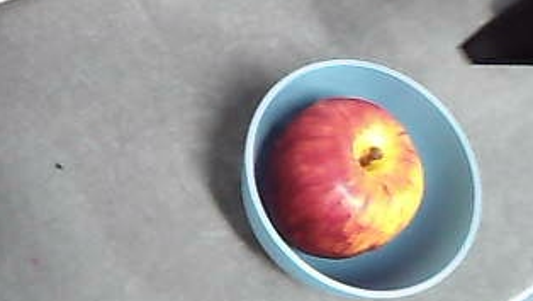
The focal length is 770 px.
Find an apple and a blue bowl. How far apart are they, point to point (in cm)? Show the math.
Apple: at (345, 164), depth ≈ 34.8 cm
Blue bowl: at (432, 247), depth ≈ 38.0 cm
Difference in the image plane ≈ 6.0 cm
Depth difference = 38.0 - 34.8 = 3.2 cm
Distance = √(difference in the image plane² + depth difference²) = √(6.0² + 3.2²) = 6.8 cm
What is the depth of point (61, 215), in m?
0.368
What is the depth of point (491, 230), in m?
0.439
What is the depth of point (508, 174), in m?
0.456
